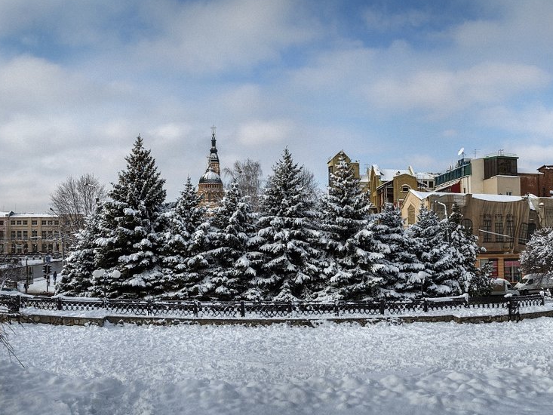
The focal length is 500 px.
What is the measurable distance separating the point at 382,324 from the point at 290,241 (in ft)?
20.6

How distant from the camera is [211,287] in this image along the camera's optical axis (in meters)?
21.7

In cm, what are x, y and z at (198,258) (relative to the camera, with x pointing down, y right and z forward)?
(221, -336, 2181)

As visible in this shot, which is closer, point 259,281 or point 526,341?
point 526,341

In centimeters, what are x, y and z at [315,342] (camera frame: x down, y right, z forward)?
(373, 108, 1386)

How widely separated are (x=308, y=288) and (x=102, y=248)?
31.4 feet

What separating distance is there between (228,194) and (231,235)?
232 centimetres

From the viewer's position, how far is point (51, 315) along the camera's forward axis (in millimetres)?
17128

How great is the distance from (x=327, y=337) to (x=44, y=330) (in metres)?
8.55

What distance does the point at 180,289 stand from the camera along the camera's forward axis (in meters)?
22.1

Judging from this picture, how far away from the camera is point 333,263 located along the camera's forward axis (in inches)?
840

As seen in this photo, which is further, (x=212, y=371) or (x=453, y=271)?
(x=453, y=271)

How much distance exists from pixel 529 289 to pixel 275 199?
21.4 m

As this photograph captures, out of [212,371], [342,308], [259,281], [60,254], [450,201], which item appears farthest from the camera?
[60,254]

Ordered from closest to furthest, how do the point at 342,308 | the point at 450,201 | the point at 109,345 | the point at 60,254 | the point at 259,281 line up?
the point at 109,345 < the point at 342,308 < the point at 259,281 < the point at 450,201 < the point at 60,254

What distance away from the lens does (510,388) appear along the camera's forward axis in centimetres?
914

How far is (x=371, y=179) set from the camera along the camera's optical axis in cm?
6134

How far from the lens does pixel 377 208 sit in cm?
5059

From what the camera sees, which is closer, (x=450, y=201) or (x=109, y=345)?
(x=109, y=345)

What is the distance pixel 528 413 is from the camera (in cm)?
809

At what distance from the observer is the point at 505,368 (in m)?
10.3

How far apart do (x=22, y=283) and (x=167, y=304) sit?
29.7m

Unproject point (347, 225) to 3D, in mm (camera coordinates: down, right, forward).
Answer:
(791, 3151, 22387)
